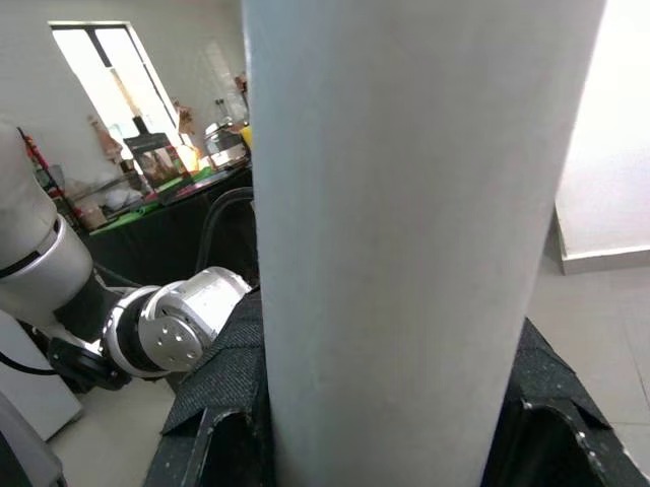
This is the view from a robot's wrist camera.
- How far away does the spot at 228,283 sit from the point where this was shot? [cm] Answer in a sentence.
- In this image, the depth of the spot at 228,283 is roughly 28.8 centimetres.
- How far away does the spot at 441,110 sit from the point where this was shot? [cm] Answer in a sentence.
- In this image, the depth of the spot at 441,110 is roughly 4.3 centimetres.
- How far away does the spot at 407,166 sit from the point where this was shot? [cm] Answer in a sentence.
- In this image, the depth of the spot at 407,166 is roughly 4.6 centimetres.
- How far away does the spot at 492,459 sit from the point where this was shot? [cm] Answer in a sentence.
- In this image, the depth of the spot at 492,459 is roughly 6.4 centimetres.
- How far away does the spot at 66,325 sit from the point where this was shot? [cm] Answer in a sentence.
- In this image, the depth of the spot at 66,325 is roughly 30.1 centimetres.
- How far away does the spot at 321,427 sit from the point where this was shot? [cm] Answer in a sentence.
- In this image, the depth of the spot at 321,427 is roughly 5.6 centimetres.
